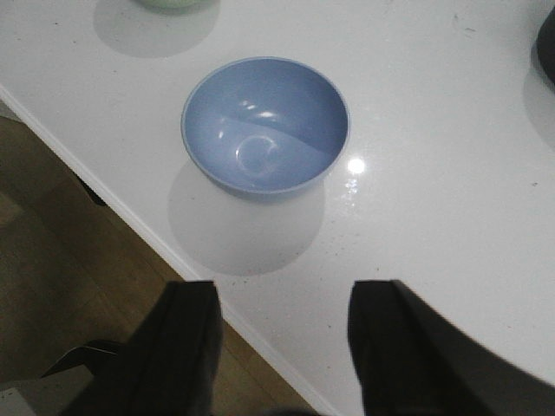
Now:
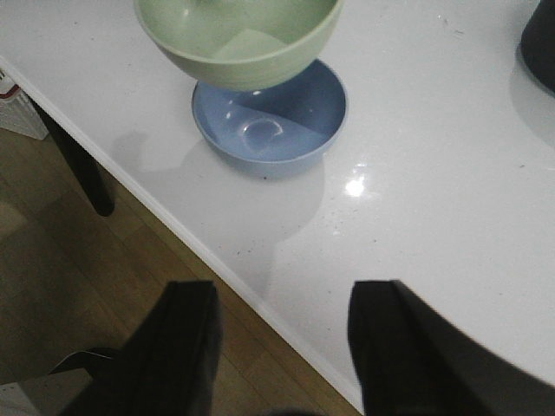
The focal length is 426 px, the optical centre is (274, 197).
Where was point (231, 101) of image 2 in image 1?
[223, 118]
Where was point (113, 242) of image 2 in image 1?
[111, 232]
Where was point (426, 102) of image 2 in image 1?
[433, 111]
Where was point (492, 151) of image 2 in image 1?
[504, 166]
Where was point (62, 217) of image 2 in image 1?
[59, 208]
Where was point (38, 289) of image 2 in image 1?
[37, 281]
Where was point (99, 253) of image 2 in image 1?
[97, 244]
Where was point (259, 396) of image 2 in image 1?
[260, 387]
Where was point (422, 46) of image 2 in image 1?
[430, 47]
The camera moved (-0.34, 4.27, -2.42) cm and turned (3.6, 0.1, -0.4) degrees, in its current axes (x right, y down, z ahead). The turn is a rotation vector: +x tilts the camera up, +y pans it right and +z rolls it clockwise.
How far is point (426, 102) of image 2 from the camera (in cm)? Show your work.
Match in image 1: (433, 111)
Lens distortion: small
Corrected for the turn = (433, 111) rotated by (-3.6, -0.1, 0.4) degrees = (431, 140)
Shift in y = 140 − 102 = 38 px
Pixels from centre = 140 − 197 = -57 px
Depth = (focal length × move down − pixels from centre × move ahead) ÷ shift = (426 × 4.27 − (-57) × (-2.42)) ÷ 38 = (1819.02 − 137.94) ÷ 38 = 1681.08 ÷ 38 = 44.2 cm
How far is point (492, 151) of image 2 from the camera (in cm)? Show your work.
Match in image 1: (504, 166)
Lens distortion: small
Corrected for the turn = (504, 166) rotated by (-3.6, -0.1, 0.4) degrees = (503, 194)
Shift in y = 194 − 151 = 43 px
Pixels from centre = 194 − 197 = -3 px
Depth = (focal length × move down − pixels from centre × move ahead) ÷ shift = (426 × 4.27 − (-3) × (-2.42)) ÷ 43 = (1819.02 − 7.26) ÷ 43 = 1811.76 ÷ 43 = 42.1 cm
